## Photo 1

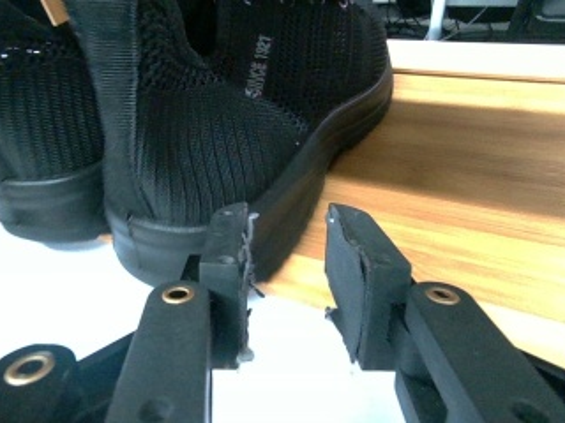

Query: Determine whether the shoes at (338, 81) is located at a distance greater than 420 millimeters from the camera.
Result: No.
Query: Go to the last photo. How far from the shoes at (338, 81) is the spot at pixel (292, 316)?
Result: Looks like 122 millimeters.
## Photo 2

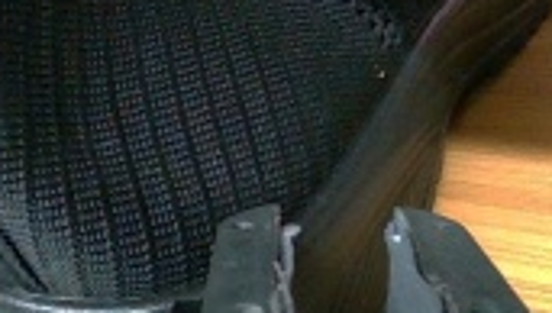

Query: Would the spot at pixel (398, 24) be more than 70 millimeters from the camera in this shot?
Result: Yes.
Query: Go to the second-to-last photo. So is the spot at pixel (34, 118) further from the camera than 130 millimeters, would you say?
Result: Yes.
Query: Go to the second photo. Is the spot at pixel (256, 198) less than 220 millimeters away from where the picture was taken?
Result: Yes.
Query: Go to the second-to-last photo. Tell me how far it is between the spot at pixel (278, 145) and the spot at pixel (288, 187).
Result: That's roughly 19 millimeters.
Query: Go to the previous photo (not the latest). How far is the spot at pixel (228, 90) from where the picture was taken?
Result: The depth is 155 millimeters.
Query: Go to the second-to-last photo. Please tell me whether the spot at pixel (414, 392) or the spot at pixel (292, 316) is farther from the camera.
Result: I'd go with the spot at pixel (292, 316).
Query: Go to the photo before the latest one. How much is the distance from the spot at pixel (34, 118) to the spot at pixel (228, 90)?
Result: approx 94 millimeters
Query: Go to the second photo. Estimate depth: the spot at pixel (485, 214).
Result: The camera is 162 millimeters from the spot at pixel (485, 214).
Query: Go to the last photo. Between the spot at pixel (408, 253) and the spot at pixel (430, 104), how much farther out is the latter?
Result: The spot at pixel (430, 104) is 62 millimeters farther back.
